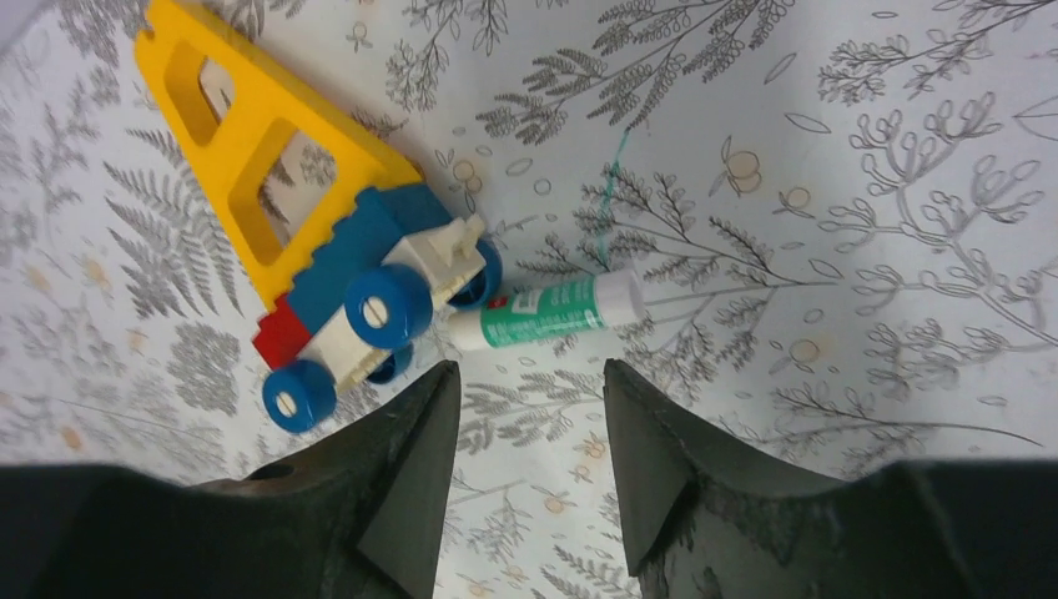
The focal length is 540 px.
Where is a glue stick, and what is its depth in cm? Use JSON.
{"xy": [596, 302], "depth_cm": 18.8}
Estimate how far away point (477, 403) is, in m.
0.249
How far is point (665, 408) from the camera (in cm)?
10.5
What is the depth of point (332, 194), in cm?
20.0
